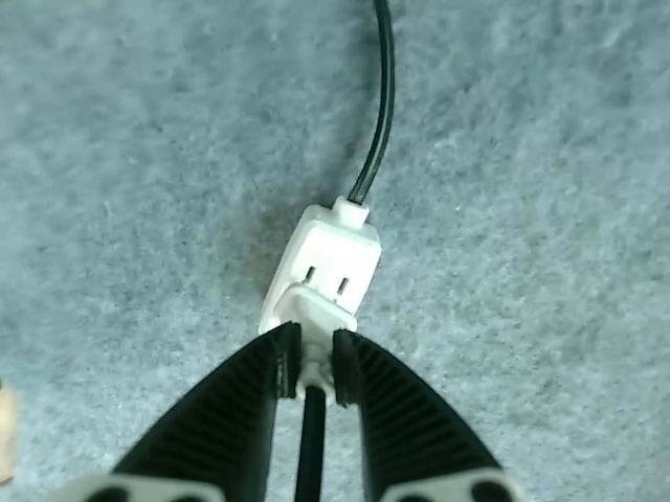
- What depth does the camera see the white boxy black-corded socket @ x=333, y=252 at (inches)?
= 6.0
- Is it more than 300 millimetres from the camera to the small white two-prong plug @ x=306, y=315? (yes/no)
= no
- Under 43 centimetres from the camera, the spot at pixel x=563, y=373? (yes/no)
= yes
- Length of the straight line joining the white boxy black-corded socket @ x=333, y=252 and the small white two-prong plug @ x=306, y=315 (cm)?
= 2.4
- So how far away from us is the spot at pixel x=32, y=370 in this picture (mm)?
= 192
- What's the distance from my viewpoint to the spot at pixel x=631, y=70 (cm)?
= 14.5
